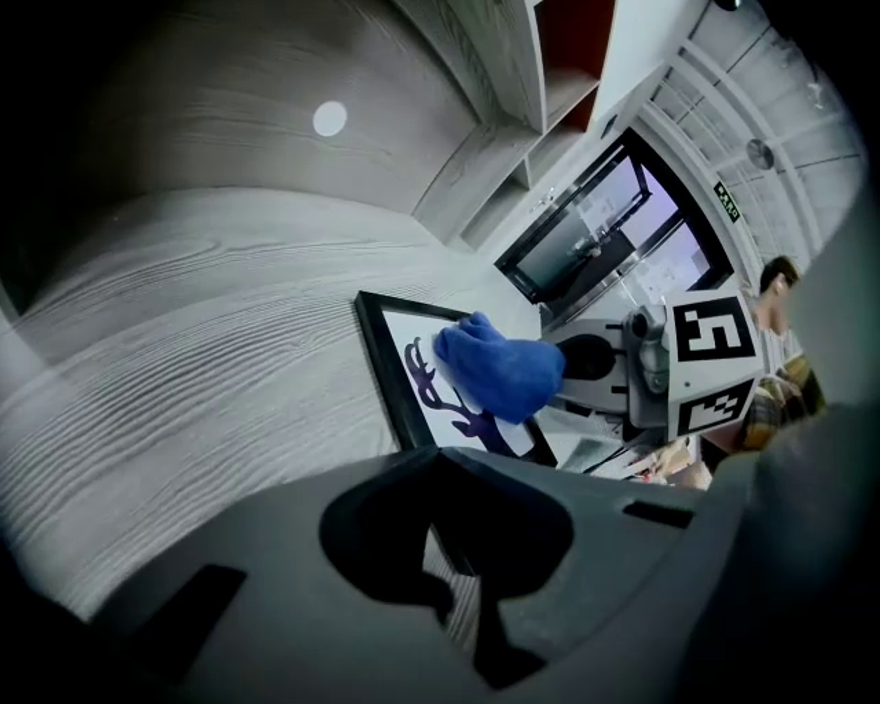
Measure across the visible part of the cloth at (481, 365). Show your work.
True size ≈ 10.8 cm
Endpoints: (430, 343), (553, 396)
Size in pixels = sqrt((553 - 430)^2 + (396 - 343)^2) = 134 px
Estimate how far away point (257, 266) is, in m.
0.120
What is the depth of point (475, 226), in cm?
63.9
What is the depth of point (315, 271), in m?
0.155
